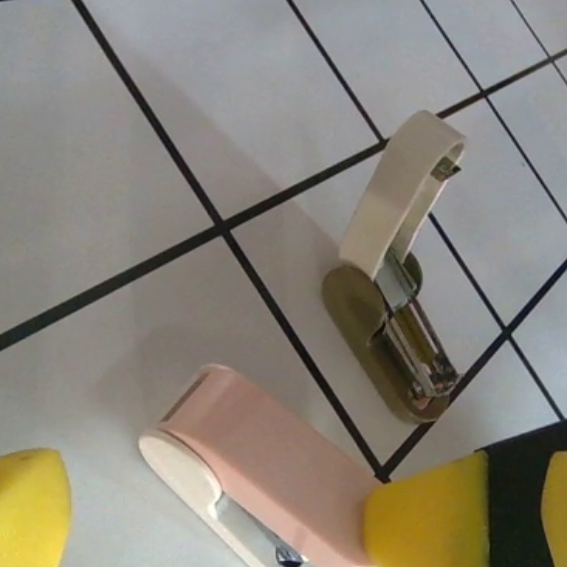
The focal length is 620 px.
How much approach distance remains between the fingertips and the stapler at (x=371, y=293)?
About 110 mm.
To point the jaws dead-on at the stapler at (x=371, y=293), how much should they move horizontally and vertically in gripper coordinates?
22 mm right and 30 mm down.
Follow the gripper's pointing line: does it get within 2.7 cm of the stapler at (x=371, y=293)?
No.
